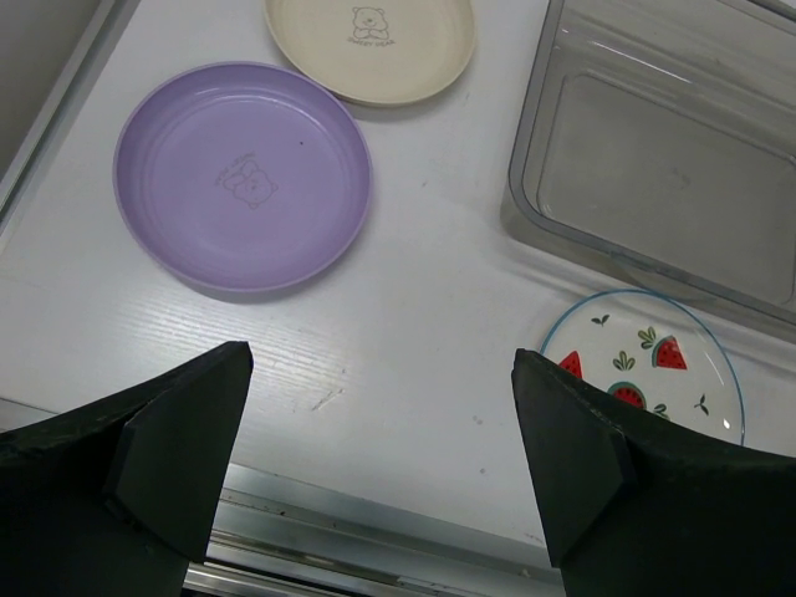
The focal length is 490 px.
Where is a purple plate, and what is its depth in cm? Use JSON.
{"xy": [241, 168], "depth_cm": 40.8}
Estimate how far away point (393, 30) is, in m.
0.47
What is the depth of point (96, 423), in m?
0.08
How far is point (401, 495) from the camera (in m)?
0.38
